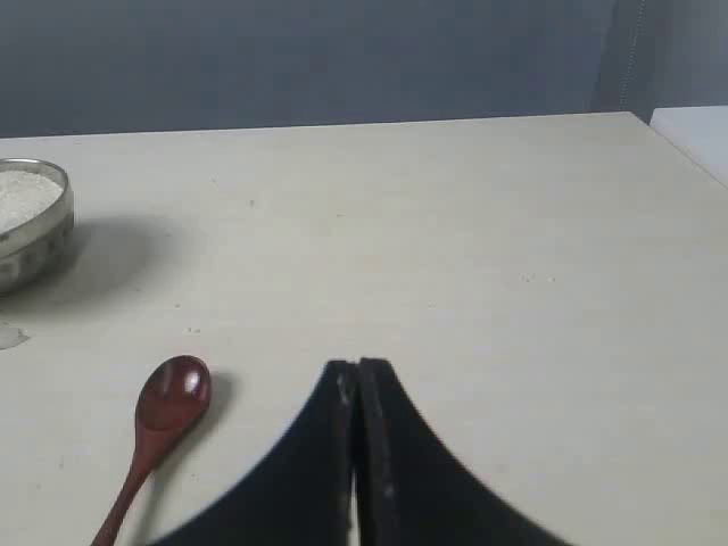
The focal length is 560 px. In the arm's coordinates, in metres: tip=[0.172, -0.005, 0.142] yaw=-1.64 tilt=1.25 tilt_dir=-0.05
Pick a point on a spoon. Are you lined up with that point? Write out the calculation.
Spoon: pixel (175, 395)
Spot straight below the gripper: below the image
Gap right in the image ≈ -0.109 m
Gap up in the image ≈ 0.122 m
Image right, in the arm's axes = (cos(yaw), sin(yaw)) = (cos(-1.64), sin(-1.64)) = (-0.069, -0.998)
Image up, in the arm's axes = (-sin(yaw), cos(yaw)) = (0.998, -0.069)
Move = gap right * image right + gap up * image up = -0.109 * (-0.069, -0.998) + 0.122 * (0.998, -0.069) = (0.129, 0.100) m
New position = tip + move = (0.172, -0.005) + (0.129, 0.100) = (0.301, 0.095) m
Distance to move = sqrt(0.129^2 + 0.100^2) = 0.163 m
Lined up (within 0.02 m)? 0.163 >= 0.02, so no
